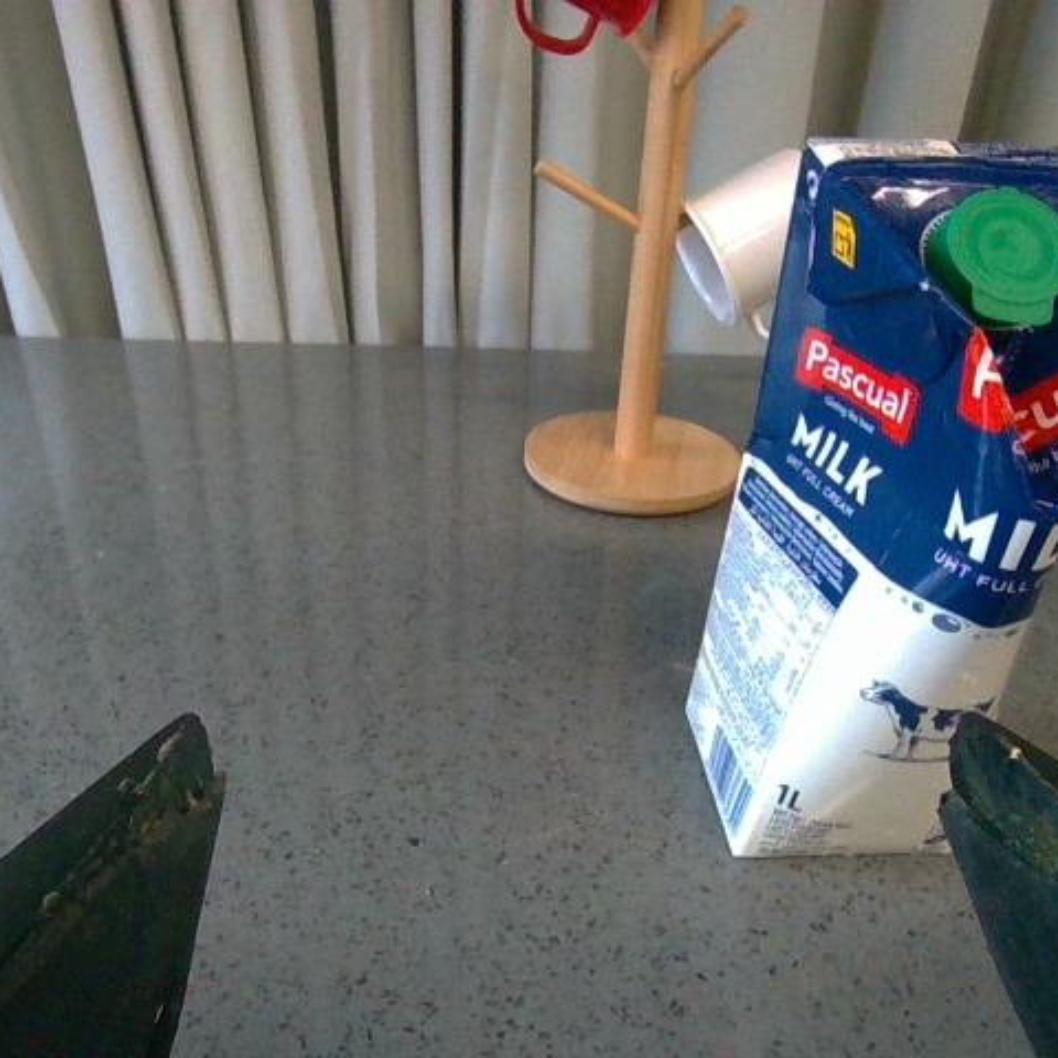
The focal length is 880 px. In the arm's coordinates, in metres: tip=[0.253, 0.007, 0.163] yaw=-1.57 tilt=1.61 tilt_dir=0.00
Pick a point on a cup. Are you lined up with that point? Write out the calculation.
Cup: pixel (735, 232)
Going straight down, the gripper lands: below the picture
Error right in the picture ≈ 0.116 m
Error up in the picture ≈ 0.374 m
Picture right, in the arm's axes = (cos(yaw), sin(yaw)) = (cos(-1.57), sin(-1.57)) = (0.001, -1.000)
Picture up, in the arm's axes = (-sin(yaw), cos(yaw)) = (1.000, 0.001)
Move = error right × picture right + error up × picture up = 0.116 × (0.001, -1.000) + 0.374 × (1.000, 0.001) = (0.374, -0.116) m
Target = tip + move = (0.253, 0.007) + (0.374, -0.116) = (0.627, -0.109) m
Length of the move = √(0.374² + (-0.116)²) = 0.392 m
Lined up (within 0.02 m)? 0.392 ≥ 0.02, so no
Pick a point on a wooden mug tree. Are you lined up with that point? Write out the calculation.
Wooden mug tree: pixel (627, 461)
Going straight down, the gripper lands: below the picture
Error right in the picture ≈ 0.079 m
Error up in the picture ≈ 0.391 m
Picture right, in the arm's axes = (cos(yaw), sin(yaw)) = (cos(-1.57), sin(-1.57)) = (0.001, -1.000)
Picture up, in the arm's axes = (-sin(yaw), cos(yaw)) = (1.000, 0.001)
Move = error right × picture right + error up × picture up = 0.079 × (0.001, -1.000) + 0.391 × (1.000, 0.001) = (0.391, -0.079) m
Target = tip + move = (0.253, 0.007) + (0.391, -0.079) = (0.644, -0.072) m
Length of the move = √(0.391² + (-0.079)²) = 0.399 m
Lined up (within 0.02 m)? 0.399 ≥ 0.02, so no
